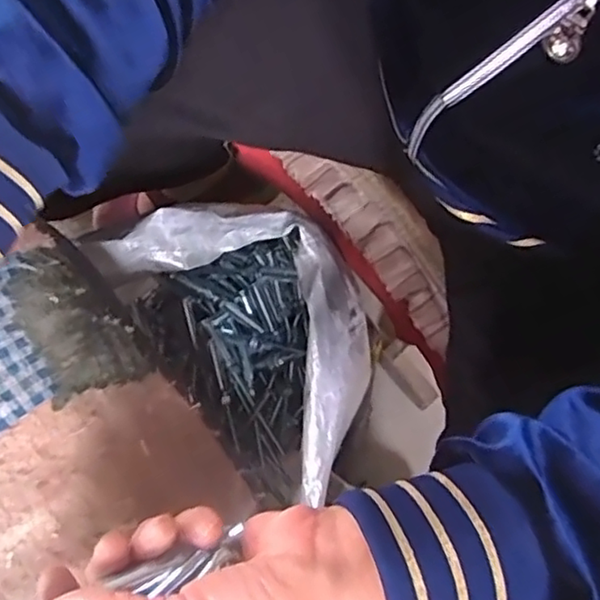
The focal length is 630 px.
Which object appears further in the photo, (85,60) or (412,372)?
(412,372)

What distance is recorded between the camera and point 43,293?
350 millimetres

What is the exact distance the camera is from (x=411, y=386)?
78.0 cm

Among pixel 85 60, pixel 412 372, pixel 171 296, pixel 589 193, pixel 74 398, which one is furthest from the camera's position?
pixel 412 372

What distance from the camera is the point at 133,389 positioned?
351mm

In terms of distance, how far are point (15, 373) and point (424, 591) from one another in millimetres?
218

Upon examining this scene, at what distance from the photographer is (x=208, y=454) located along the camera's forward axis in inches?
14.89

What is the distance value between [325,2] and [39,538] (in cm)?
32.0

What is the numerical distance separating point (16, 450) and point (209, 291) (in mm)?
326

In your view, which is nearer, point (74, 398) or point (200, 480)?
point (74, 398)

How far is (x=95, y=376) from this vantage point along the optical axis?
0.338m

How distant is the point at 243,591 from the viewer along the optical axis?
0.233 meters

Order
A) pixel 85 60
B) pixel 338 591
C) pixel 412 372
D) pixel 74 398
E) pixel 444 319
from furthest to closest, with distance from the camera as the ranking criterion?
pixel 412 372, pixel 444 319, pixel 74 398, pixel 85 60, pixel 338 591

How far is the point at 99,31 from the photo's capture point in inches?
11.17

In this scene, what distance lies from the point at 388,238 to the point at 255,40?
21.1cm

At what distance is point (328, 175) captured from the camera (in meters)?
0.535

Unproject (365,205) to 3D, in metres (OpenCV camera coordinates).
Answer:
(0.055, -0.078, 0.529)

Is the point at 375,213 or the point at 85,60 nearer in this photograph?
the point at 85,60

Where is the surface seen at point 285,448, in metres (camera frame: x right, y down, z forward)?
(-0.013, 0.138, 0.589)

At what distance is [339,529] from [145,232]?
0.310 meters

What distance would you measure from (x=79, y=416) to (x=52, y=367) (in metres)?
0.030

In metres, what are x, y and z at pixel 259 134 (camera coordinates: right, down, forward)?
(-0.029, -0.117, 0.449)

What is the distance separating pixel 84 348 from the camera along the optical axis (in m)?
0.343
